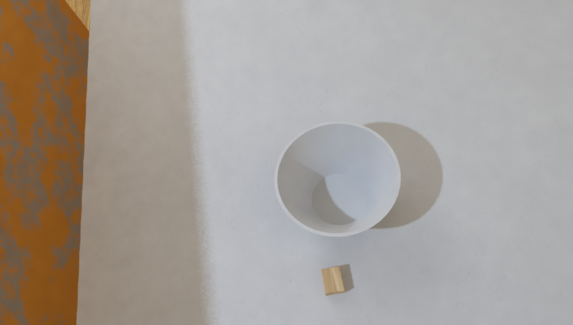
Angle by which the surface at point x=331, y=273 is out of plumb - 90 degrees
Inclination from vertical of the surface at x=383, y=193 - 24 degrees
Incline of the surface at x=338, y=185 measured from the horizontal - 0 degrees
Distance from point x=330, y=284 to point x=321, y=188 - 13 cm
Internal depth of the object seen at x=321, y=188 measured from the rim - 8 cm
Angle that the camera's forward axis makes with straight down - 27 degrees
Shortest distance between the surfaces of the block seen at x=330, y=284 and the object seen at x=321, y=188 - 4 cm
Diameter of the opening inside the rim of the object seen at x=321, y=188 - 15 cm
